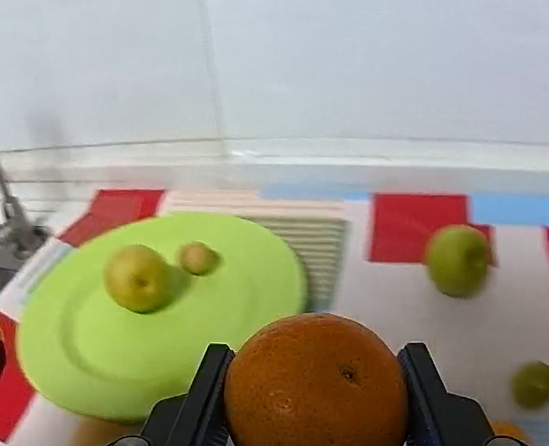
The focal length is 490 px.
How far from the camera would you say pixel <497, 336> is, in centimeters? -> About 30.0 centimeters
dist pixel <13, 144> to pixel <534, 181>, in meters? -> About 0.588 meters
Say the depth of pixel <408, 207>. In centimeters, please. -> About 42.0 centimeters
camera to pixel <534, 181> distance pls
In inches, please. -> About 15.8 inches
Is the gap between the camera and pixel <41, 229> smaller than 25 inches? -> Yes
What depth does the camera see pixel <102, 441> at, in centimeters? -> About 26.5 centimeters
